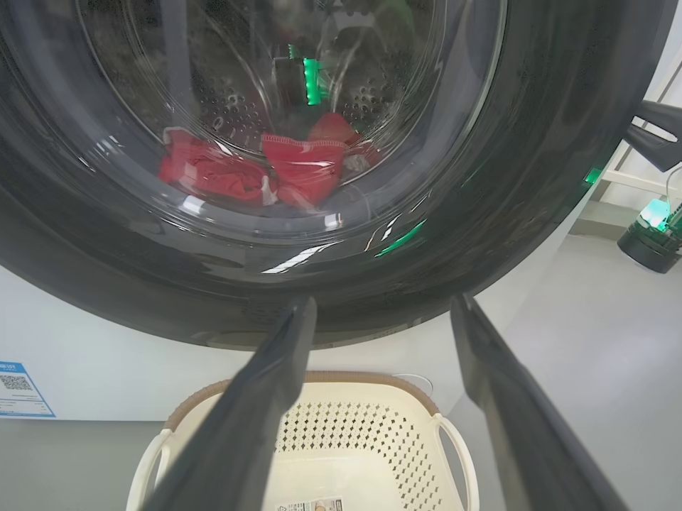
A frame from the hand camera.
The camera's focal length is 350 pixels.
Need depth of the spot at 20,469 from the camera.
Options: 53.0in | 16.2in | 24.0in | 35.7in
16.2in
how far away is the blue label at 2,387 from the camera in this shot
Options: 15.4in | 8.5in
15.4in
I need to know which of the door at 531,177 and the washing machine at 69,340 is farther from the camera.
Options: the door | the washing machine
the washing machine
Is the clothes at 303,167 more than 20in from where the picture was taken?
Options: No | Yes
No
What is the distance between the camera and the spot at 496,182?
Options: 1.2in | 2.4in | 10.0in | 4.9in
10.0in
Measure how much further back the spot at 395,353 is relative to the spot at 96,337.
Options: 2.2in | 1.3in | 3.9in | 0.7in
2.2in
If I drew a straight line from the blue label at 2,387 to the spot at 590,111, how long would it be?
Options: 15.4in | 36.6in | 23.7in
23.7in
